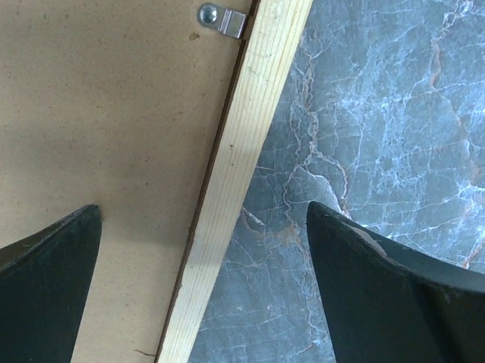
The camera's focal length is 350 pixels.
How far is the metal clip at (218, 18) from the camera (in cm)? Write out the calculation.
True span ≈ 1.5 cm
Edges: (198, 12), (243, 27)
Span in the image = √((243 - 198)² + (27 - 12)²) = 47 px
Distance from the camera = focal length · true span / span in the image = 350 · 1.5 / 47 = 11.2 cm
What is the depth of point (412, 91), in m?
0.13
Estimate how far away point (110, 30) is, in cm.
11.9
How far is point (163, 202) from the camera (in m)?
0.15
